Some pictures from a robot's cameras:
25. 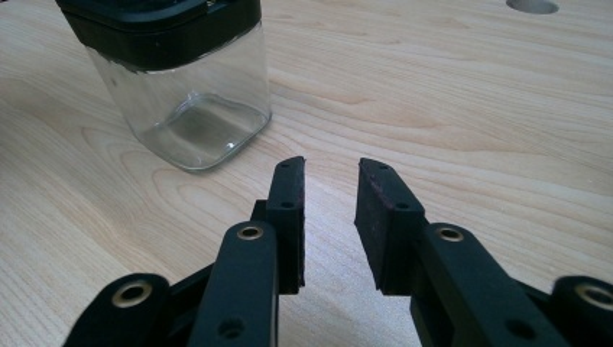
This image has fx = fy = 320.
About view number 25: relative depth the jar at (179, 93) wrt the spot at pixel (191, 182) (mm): -36
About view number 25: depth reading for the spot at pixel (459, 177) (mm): 172
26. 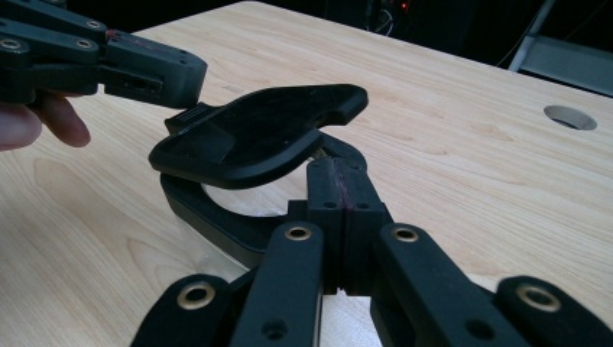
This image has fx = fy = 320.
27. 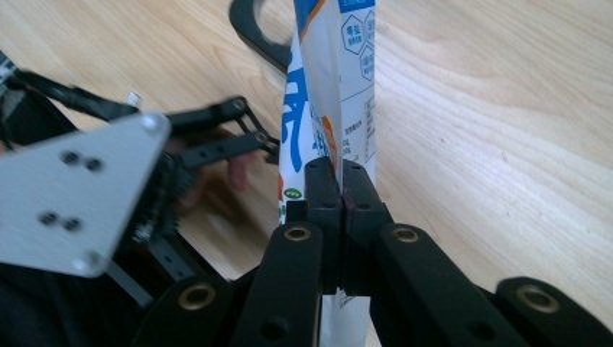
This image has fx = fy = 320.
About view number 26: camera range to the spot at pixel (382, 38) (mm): 486
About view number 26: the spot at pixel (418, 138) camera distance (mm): 298
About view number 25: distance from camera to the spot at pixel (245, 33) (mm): 144
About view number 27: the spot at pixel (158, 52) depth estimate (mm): 292
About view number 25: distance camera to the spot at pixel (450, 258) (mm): 62
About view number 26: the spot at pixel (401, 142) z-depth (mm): 292
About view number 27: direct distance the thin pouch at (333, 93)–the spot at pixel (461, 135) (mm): 195
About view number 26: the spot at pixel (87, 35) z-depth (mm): 137
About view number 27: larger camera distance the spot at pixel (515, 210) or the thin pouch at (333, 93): spot at pixel (515, 210)
